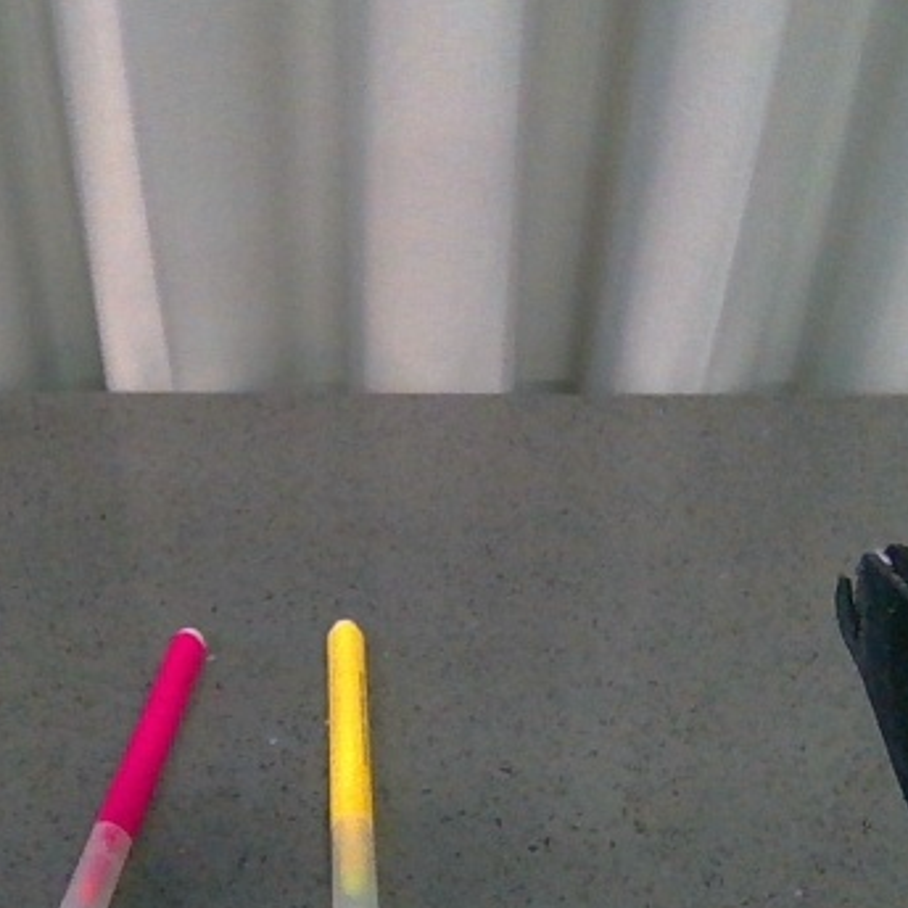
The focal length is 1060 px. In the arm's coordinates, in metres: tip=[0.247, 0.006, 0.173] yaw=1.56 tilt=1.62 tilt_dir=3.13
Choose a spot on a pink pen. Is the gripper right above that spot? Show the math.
Pink pen: at (125, 806)
Going straight down, the gripper lands: below the picture
Offset right in the picture ≈ -0.087 m
Offset up in the picture ≈ 0.184 m
Picture right, in the arm's axes = (cos(yaw), sin(yaw)) = (cos(1.56), sin(1.56)) = (0.011, 1.000)
Picture up, in the arm's axes = (-sin(yaw), cos(yaw)) = (-1.000, 0.011)
Move = offset right × picture right + offset up × picture up = -0.087 × (0.011, 1.000) + 0.184 × (-1.000, 0.011) = (-0.185, -0.085) m
Target = tip + move = (0.247, 0.006) + (-0.185, -0.085) = (0.062, -0.079) m
Distance to move = √((-0.185)² + (-0.085)²) = 0.204 m
Lined up (within 0.02 m)? 0.204 ≥ 0.02, so no
